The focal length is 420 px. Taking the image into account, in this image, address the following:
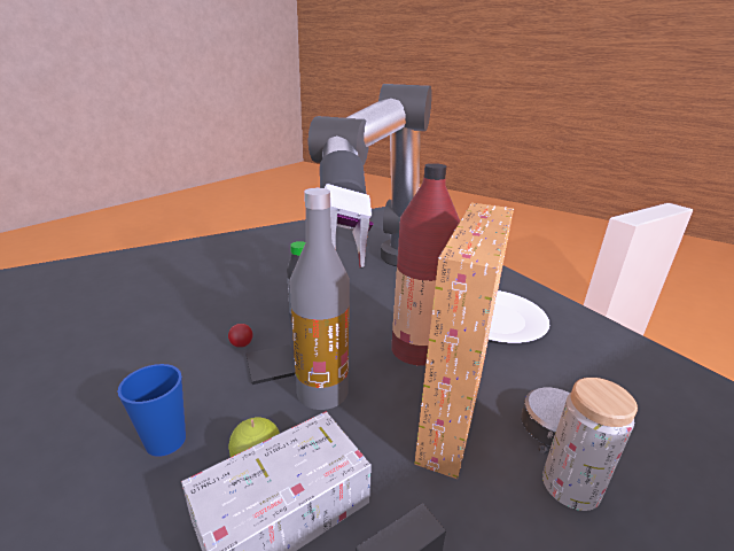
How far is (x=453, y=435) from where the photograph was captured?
18.49 inches

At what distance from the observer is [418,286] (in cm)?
61.7

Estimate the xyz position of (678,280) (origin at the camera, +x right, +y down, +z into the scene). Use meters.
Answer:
(1.764, 0.029, 2.379)

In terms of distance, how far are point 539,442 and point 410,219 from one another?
34.1 cm

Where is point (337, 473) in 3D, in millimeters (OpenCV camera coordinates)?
(-30, 201, 427)

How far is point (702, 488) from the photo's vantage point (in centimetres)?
49.5

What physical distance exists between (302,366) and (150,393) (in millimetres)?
189

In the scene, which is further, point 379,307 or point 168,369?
point 379,307

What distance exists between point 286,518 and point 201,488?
0.090 metres

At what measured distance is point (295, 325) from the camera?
54.2 cm

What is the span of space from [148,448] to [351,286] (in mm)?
501

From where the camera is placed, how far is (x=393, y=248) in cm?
101.4

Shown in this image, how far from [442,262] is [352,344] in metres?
0.375

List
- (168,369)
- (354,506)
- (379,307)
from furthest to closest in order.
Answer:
(379,307), (168,369), (354,506)

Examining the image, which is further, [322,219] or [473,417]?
[473,417]

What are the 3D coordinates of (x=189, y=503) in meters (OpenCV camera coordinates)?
(-0.167, 0.214, 0.395)

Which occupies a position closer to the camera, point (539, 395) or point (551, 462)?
point (551, 462)

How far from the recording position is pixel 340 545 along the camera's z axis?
0.425 m

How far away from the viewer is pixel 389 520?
45.0 centimetres

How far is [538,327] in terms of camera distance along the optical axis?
30.22 inches

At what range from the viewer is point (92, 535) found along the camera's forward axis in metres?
0.427

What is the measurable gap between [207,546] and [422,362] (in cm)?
40.1

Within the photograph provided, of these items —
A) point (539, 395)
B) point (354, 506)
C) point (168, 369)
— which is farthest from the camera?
point (539, 395)
